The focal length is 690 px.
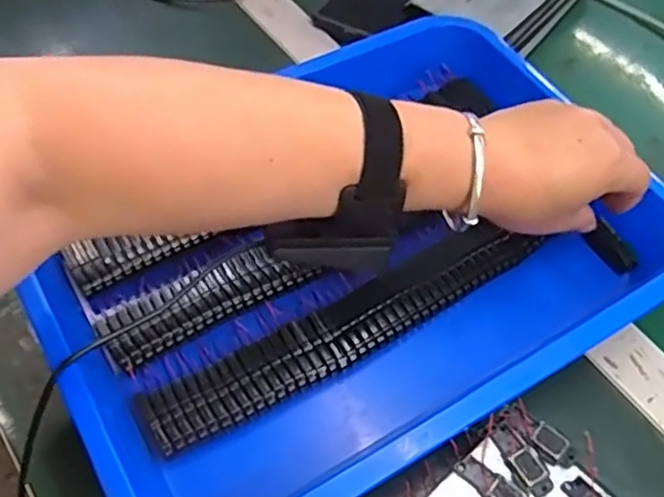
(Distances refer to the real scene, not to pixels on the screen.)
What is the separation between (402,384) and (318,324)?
0.194 feet

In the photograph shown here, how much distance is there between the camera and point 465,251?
43.0 cm

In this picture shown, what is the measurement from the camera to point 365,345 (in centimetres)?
39.2

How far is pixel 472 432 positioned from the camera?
0.341 m

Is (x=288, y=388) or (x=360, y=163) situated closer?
(x=360, y=163)

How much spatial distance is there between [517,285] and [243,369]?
0.585ft

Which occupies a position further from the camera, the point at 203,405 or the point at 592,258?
the point at 592,258

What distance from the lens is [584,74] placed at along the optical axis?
57.0cm

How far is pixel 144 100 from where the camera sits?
0.865ft

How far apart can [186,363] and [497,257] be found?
0.649ft

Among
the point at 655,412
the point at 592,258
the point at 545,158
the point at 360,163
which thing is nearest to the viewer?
the point at 360,163

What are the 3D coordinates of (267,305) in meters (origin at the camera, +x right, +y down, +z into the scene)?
(-0.038, 0.034, 0.409)

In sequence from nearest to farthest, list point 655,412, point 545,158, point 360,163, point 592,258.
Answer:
point 360,163 → point 545,158 → point 655,412 → point 592,258

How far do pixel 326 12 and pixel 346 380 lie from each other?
0.334 metres

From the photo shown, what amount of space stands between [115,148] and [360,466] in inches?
7.06

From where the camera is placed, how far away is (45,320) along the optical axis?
360 mm

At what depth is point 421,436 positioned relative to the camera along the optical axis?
33.3 centimetres

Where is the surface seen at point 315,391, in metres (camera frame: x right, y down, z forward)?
(-0.009, 0.080, 0.387)

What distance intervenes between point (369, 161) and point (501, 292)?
0.509 ft

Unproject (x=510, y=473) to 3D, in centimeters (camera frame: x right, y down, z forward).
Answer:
(8.6, 10.8, 33.0)

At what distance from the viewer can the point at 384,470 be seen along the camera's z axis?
32.3 cm

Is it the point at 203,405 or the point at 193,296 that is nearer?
the point at 203,405

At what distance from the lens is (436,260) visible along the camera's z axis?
426 mm
